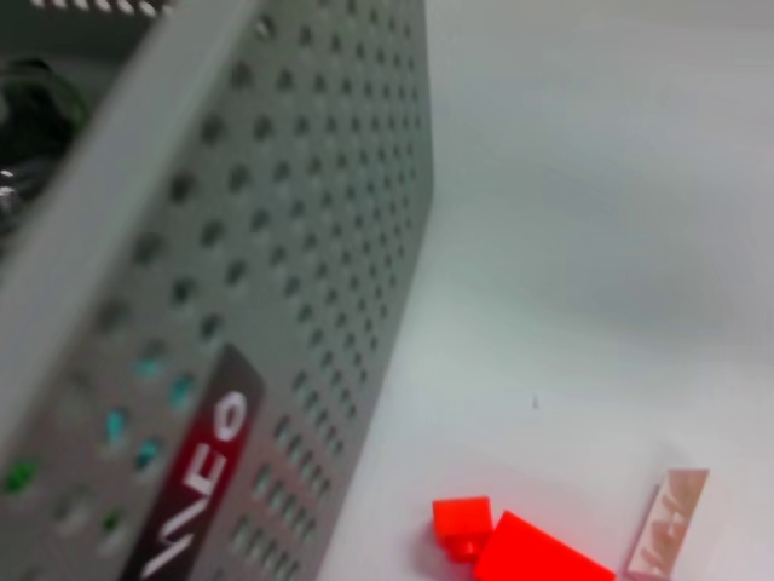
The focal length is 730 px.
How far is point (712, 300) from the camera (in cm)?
23.7
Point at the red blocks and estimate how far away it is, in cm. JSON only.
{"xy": [465, 523], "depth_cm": 19.8}
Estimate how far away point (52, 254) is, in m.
0.074
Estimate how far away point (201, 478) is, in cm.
11.9
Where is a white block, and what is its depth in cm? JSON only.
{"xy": [668, 523], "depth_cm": 20.5}
